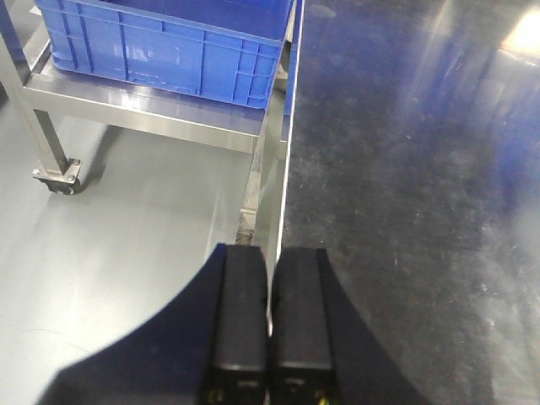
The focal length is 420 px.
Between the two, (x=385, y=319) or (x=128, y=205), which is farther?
(x=128, y=205)

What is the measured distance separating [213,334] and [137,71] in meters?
0.770

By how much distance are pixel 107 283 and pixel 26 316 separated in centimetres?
17.7

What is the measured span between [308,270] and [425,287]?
17.2 cm

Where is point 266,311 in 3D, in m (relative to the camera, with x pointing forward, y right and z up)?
(0.095, 0.001, -0.029)

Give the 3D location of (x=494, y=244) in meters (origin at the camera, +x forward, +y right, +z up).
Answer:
(0.277, 0.154, -0.041)

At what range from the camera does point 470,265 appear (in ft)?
0.866

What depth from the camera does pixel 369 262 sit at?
24.7 centimetres

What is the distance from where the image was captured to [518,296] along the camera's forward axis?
262 millimetres

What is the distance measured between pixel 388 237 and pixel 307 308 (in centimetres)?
18.2

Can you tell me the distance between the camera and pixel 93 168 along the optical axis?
115.9 centimetres

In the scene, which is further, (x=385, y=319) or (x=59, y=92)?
(x=59, y=92)

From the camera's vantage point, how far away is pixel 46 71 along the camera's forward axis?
78.2 cm

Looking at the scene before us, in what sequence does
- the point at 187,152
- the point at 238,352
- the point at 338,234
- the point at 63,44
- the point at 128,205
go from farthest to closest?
the point at 187,152 > the point at 128,205 > the point at 63,44 > the point at 338,234 > the point at 238,352

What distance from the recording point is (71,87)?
2.531 ft

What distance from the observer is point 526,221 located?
292mm

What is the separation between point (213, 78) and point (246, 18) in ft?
0.839

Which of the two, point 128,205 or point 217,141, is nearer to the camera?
point 217,141

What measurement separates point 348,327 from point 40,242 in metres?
1.091

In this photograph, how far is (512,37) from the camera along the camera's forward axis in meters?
0.397

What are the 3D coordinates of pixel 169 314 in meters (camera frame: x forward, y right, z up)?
(0.086, -0.018, -0.027)

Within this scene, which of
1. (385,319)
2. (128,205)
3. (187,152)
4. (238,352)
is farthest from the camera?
(187,152)

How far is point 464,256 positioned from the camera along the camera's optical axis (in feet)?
0.879
